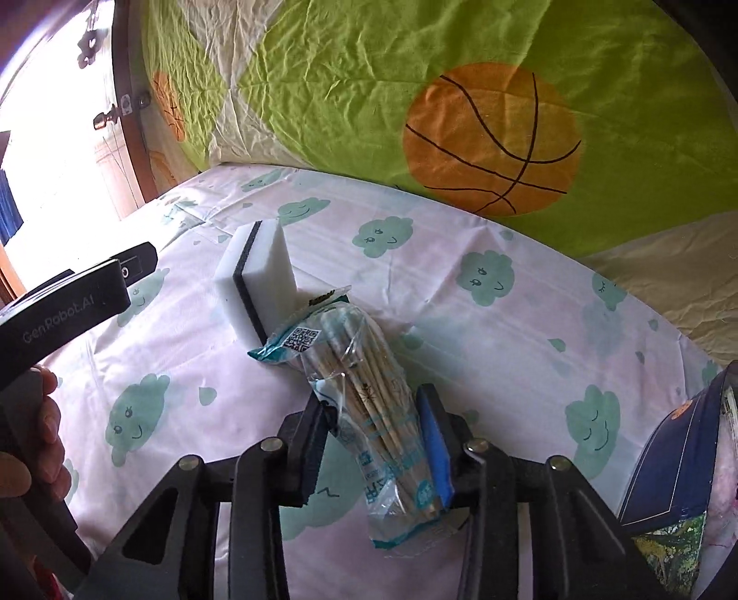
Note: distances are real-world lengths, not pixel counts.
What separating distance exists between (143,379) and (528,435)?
229mm

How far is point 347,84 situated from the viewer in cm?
19.1

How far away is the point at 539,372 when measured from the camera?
0.145 m

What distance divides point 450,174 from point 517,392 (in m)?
0.186

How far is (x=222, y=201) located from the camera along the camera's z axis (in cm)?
29.1

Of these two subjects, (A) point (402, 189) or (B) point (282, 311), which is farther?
(A) point (402, 189)

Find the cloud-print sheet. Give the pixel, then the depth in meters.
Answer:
[461, 323], 0.169 meters

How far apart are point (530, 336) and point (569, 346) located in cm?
3.2

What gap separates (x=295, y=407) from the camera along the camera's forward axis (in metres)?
0.131

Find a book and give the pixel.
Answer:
(669, 462)

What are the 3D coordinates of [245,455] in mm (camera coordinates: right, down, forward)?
(-37, 40, 70)

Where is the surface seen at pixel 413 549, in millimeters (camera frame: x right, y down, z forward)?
(17, 96, 87)

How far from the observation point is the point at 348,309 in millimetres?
121

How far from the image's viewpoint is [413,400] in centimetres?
11.4

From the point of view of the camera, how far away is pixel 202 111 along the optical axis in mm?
292

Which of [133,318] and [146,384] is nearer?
[146,384]

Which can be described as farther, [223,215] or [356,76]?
[223,215]

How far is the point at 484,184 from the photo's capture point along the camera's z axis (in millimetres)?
211

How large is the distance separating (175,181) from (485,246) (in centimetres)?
78.4
